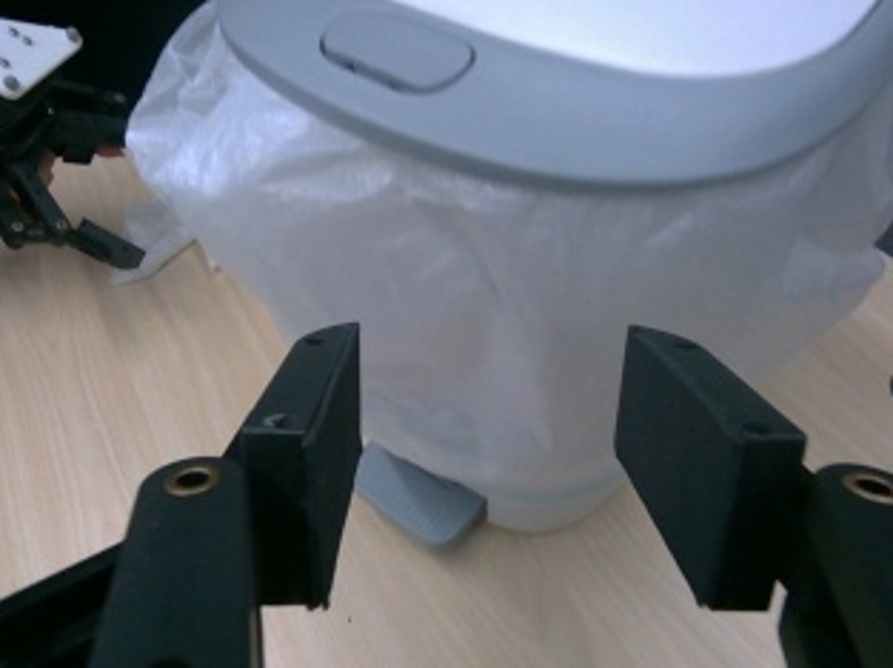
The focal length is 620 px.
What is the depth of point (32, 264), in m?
0.463
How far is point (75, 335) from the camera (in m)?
0.419
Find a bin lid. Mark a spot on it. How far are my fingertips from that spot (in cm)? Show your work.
Where the fingertips would meet: at (478, 361), depth ≈ 11.2 cm
Bin lid: at (606, 87), depth ≈ 13.3 cm
Forward = object depth - fingertip depth = 13.3 - 11.2 = 2.1 cm
Right of the fingertips ≈ 2.9 cm
Down from the fingertips ≈ -5.8 cm
Distance = sqrt(forward^2 + right^2 + down^2) = sqrt(2.1^2 + 2.9^2 + (-5.8)^2) = 6.8 cm
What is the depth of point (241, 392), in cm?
38.5
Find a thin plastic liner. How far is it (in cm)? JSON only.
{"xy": [495, 278], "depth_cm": 15.6}
